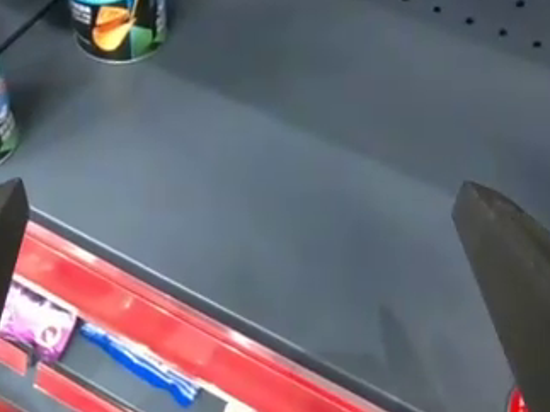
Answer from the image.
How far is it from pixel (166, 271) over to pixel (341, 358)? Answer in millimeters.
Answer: 100 millimeters.
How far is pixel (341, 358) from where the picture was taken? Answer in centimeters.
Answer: 28.5 centimeters.
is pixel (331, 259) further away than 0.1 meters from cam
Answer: Yes.
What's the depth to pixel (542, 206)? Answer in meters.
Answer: 0.361 meters.
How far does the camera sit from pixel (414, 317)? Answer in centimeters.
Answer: 30.5 centimeters.
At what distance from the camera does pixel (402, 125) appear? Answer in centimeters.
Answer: 38.4 centimeters.
